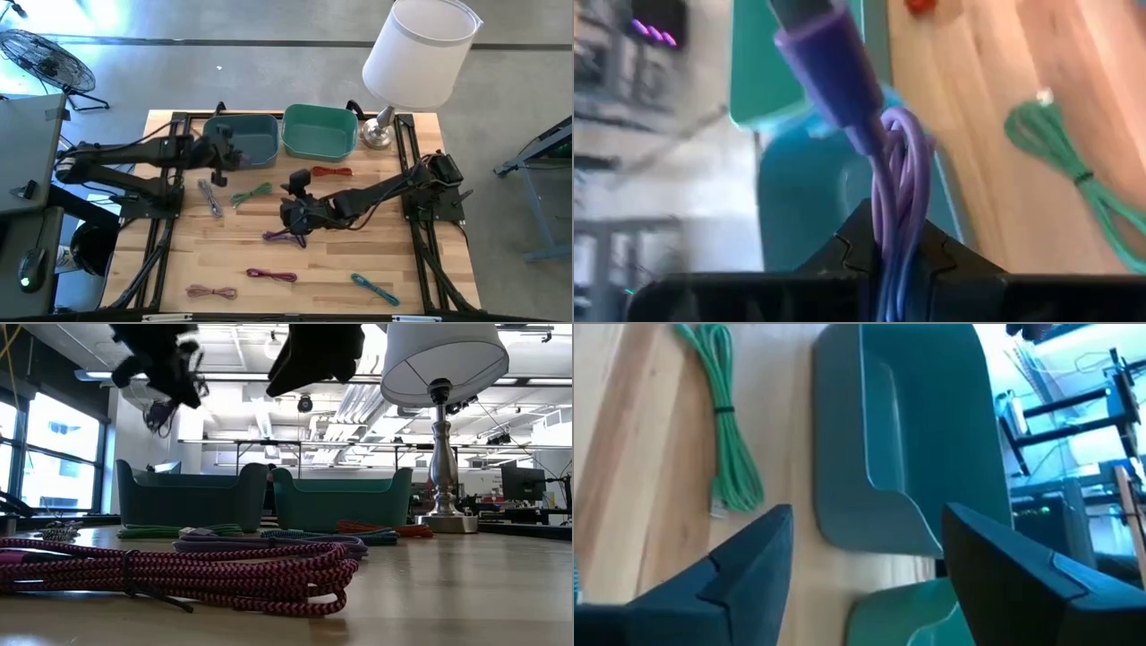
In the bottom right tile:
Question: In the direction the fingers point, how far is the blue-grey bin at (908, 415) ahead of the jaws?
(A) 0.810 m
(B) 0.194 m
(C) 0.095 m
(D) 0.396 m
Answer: D

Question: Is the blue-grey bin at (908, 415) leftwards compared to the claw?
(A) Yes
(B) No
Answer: B

